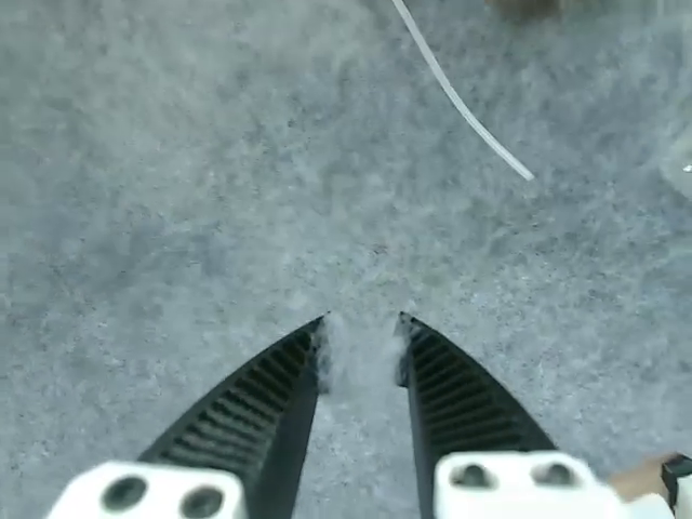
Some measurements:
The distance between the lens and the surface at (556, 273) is 20 centimetres.
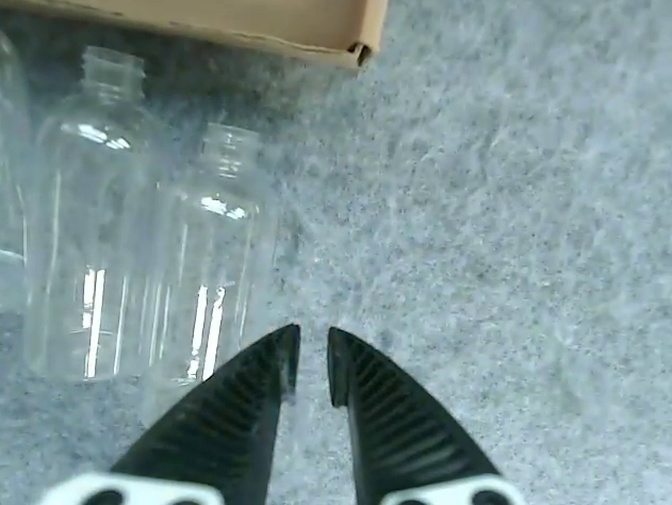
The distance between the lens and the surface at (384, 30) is 17 centimetres.
